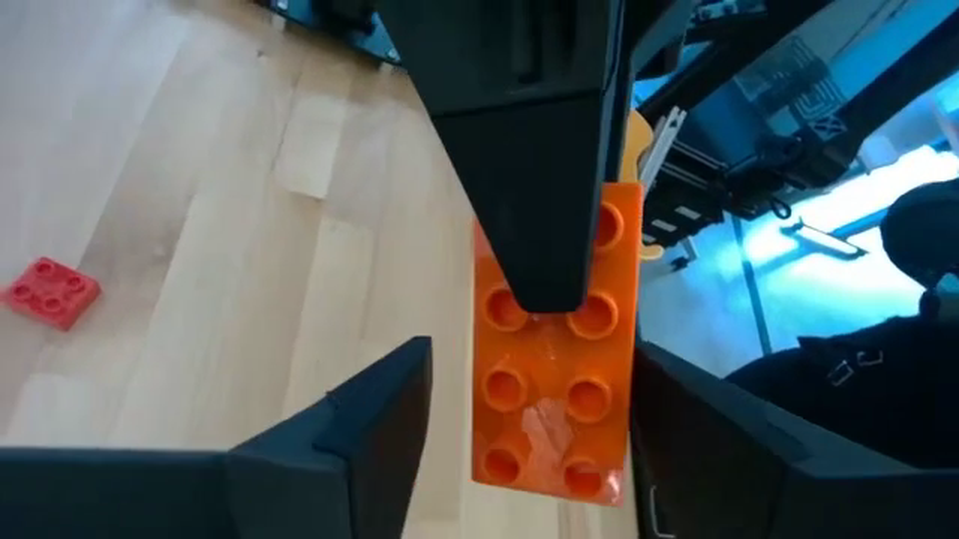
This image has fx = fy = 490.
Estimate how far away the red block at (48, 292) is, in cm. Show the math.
Actual size ≈ 3.6 cm
Endpoints: (36, 321), (62, 264)
Size in the image = √((62 - 36)² + (321 - 264)²) = 63 px
Depth = focal length × actual size / size in the image = 490 × 3.6 / 63 = 28.0 cm
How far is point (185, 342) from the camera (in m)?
0.324
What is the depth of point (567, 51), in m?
0.073
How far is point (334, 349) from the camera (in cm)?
37.4
